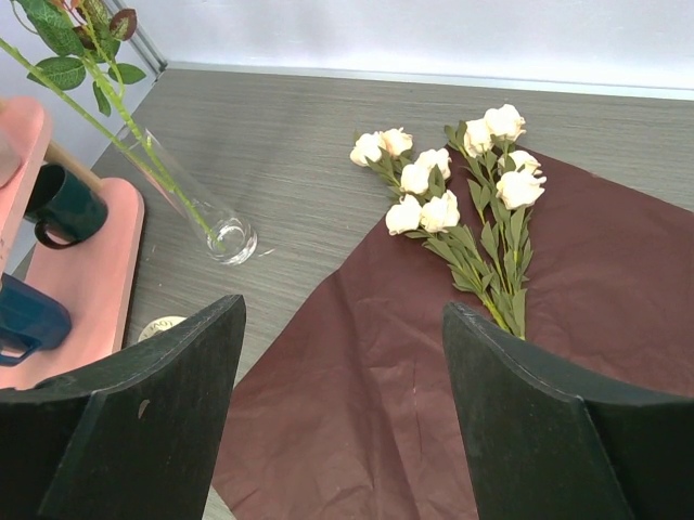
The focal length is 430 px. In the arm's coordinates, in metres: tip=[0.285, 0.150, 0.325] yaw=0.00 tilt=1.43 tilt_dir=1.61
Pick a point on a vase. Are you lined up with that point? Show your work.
Vase: pixel (228, 235)
Where the gripper would land if it went straight down: (432, 441)
Gap right in the image ≈ -0.229 m
Gap up in the image ≈ 0.245 m
Image right, in the arm's axes = (cos(yaw), sin(yaw)) = (cos(0.00), sin(0.00)) = (1.000, 0.000)
Image up, in the arm's axes = (-sin(yaw), cos(yaw)) = (0.000, 1.000)
Move = gap right × image right + gap up × image up = -0.229 × (1.000, 0.000) + 0.245 × (0.000, 1.000) = (-0.229, 0.245) m
New position = tip + move = (0.285, 0.150) + (-0.229, 0.245) = (0.056, 0.395) m
Distance to move = √((-0.229)² + 0.245²) = 0.335 m
Lined up (within 0.02 m)? 0.335 ≥ 0.02, so no
